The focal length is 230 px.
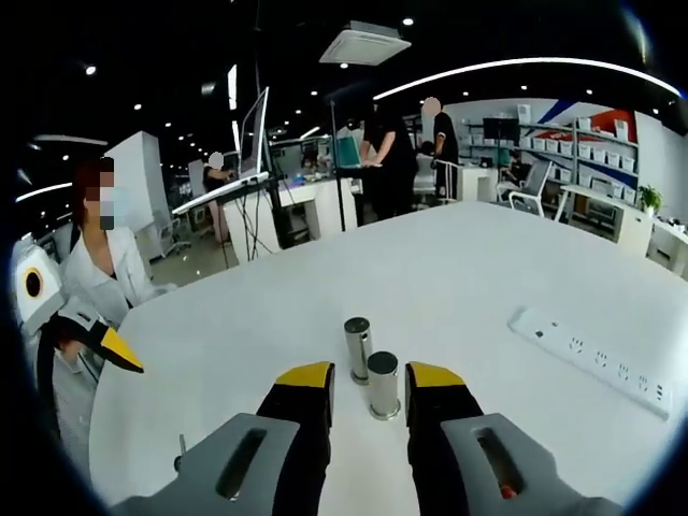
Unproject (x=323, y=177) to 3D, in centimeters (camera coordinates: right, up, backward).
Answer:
(-34.5, 84.5, -213.3)

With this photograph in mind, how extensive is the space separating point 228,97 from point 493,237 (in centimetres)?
469.1

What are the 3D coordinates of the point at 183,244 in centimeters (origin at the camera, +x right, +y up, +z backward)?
(-318.4, 34.0, -325.7)

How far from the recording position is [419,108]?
4632 millimetres

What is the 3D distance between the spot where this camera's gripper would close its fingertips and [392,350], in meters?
0.097

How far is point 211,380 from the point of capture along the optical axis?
0.599ft

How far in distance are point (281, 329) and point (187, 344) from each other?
0.468ft

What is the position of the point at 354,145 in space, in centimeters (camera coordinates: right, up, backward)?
(-2.9, 91.3, -160.7)

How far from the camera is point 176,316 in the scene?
0.944 ft

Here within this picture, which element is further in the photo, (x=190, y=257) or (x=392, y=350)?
(x=190, y=257)

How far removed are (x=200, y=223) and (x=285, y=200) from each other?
307.6 centimetres

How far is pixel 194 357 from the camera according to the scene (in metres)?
0.210

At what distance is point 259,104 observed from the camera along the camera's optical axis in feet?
1.588

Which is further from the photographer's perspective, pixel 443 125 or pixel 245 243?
pixel 443 125

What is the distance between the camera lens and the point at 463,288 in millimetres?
294

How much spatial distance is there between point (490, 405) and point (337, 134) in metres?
1.868

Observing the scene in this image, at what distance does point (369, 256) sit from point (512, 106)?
5.812 m

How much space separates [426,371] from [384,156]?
6.275 feet

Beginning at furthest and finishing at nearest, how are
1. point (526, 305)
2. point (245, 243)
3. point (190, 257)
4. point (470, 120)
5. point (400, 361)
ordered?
1. point (470, 120)
2. point (190, 257)
3. point (245, 243)
4. point (526, 305)
5. point (400, 361)

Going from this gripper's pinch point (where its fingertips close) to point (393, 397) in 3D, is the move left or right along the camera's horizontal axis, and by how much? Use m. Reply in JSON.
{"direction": "right", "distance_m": 0.021}

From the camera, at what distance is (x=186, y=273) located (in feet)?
7.549

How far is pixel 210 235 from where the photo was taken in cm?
378.2

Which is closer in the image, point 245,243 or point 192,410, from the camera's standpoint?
point 192,410

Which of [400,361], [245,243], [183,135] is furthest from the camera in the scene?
[183,135]

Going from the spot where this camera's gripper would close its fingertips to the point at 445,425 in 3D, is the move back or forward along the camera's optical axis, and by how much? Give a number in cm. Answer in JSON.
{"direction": "back", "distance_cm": 7.1}

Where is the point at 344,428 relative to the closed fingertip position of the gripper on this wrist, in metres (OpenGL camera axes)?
(-0.014, -0.066, -0.017)

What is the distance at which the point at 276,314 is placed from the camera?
11.26 inches
